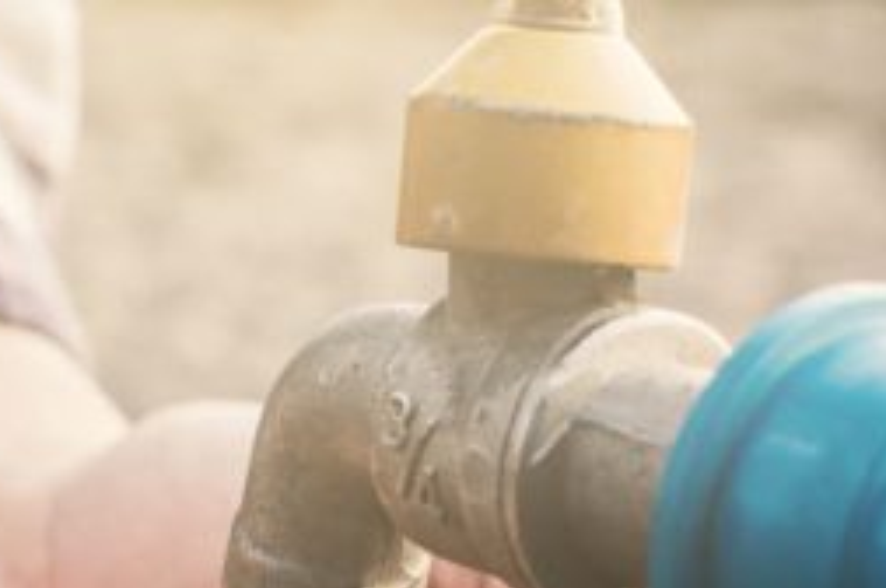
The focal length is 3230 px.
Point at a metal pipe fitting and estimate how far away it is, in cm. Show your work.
Location: (467, 453)
Opposite edges: (229, 568), (716, 334)
Size in the image = √((716 - 229)² + (568 - 334)²) = 540 px
Actual size ≈ 6.0 cm
Distance from the camera = focal length · actual size / size in the image = 3230 · 6.0 / 540 = 35.9 cm
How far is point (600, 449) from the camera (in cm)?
33.9
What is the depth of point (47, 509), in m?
0.489
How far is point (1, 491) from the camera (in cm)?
49.8
